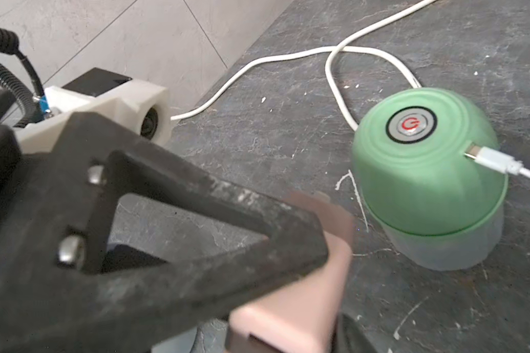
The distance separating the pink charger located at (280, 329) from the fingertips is 16 mm.
